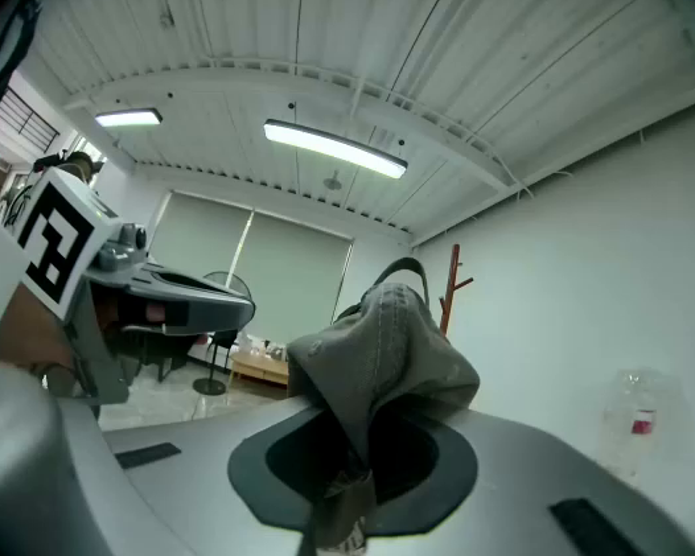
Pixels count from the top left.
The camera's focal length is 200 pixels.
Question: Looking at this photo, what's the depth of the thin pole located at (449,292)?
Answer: 76.1 centimeters

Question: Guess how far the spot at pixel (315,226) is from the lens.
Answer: 318.0 centimeters

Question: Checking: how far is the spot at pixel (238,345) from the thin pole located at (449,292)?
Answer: 302.4 centimeters

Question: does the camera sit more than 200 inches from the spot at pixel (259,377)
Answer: no

